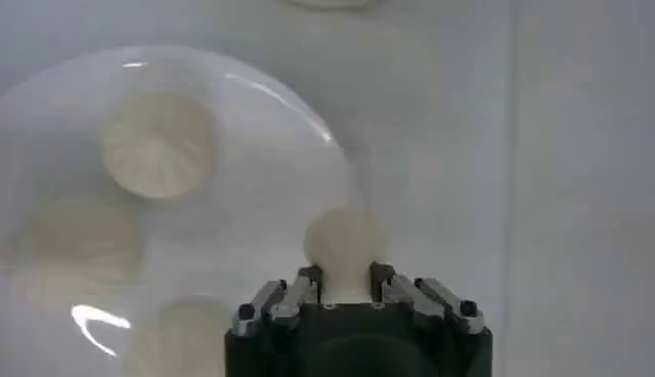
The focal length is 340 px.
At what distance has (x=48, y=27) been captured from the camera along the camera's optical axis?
251mm

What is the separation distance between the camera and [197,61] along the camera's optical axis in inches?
10.29

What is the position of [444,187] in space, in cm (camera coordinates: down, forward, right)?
(-0.6, 37.3, 12.9)

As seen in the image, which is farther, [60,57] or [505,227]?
[505,227]

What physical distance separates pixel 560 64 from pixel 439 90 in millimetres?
204

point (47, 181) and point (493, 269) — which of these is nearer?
point (47, 181)

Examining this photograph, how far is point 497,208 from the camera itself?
1.310 feet

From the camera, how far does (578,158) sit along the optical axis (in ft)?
1.464

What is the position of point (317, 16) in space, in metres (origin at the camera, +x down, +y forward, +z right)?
(-0.174, 0.328, -0.012)

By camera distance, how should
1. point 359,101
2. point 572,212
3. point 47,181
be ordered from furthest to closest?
point 572,212 → point 359,101 → point 47,181

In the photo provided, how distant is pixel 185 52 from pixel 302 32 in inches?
4.61

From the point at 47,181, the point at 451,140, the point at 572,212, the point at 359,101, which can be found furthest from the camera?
the point at 572,212

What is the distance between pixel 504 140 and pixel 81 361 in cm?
46.9

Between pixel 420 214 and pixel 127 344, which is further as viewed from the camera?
pixel 420 214

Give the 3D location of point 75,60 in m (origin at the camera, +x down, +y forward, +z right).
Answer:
(-0.093, 0.232, -0.179)

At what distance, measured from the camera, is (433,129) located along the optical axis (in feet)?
1.218

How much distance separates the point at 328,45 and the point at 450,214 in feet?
0.733

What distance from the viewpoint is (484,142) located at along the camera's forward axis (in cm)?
39.6

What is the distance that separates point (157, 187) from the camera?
267mm

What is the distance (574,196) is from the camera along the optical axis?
0.443 m

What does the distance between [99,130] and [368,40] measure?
0.858ft

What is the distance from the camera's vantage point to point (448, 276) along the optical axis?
1.217ft
